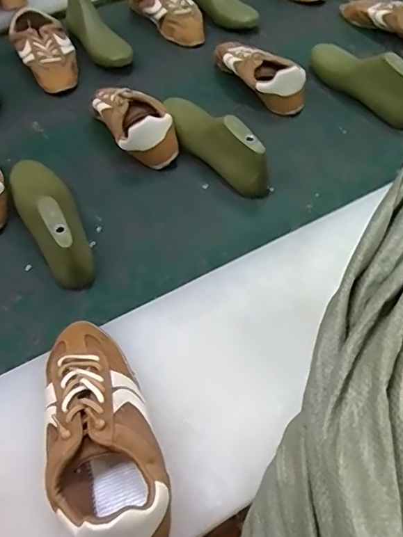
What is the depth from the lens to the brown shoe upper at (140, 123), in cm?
82.4
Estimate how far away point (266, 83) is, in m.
0.88
